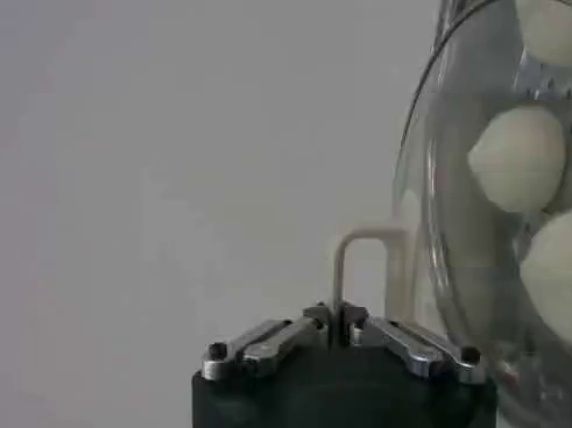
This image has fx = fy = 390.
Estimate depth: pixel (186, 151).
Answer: 55 cm.
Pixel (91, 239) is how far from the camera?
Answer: 59 cm.
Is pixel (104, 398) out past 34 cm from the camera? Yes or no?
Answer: Yes.
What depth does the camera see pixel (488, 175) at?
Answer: 26 cm.
